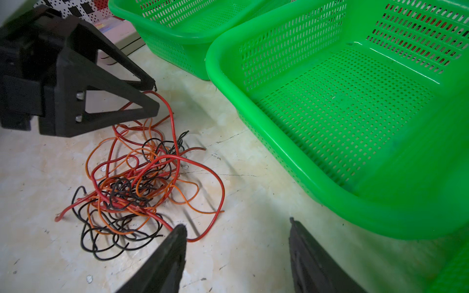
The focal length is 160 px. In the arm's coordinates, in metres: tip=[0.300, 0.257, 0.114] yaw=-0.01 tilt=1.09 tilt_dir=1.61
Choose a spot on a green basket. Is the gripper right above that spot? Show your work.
Green basket: at (341, 77)
Spot straight below the gripper: (244, 253)
Gap right in the picture ≈ 0.183 m
Gap up in the picture ≈ 0.255 m
Picture right, in the arm's axes = (cos(yaw), sin(yaw)) = (cos(-0.01), sin(-0.01)) = (1.000, -0.010)
Picture up, in the arm's axes = (-sin(yaw), cos(yaw)) = (0.010, 1.000)
Move = gap right × picture right + gap up × picture up = 0.183 × (1.000, -0.010) + 0.255 × (0.010, 1.000) = (0.186, 0.253) m
New position = tip + move = (0.300, 0.257) + (0.186, 0.253) = (0.486, 0.510) m
Distance to move = √(0.186² + 0.253²) = 0.314 m
Lined up (within 0.02 m)? 0.314 ≥ 0.02, so no
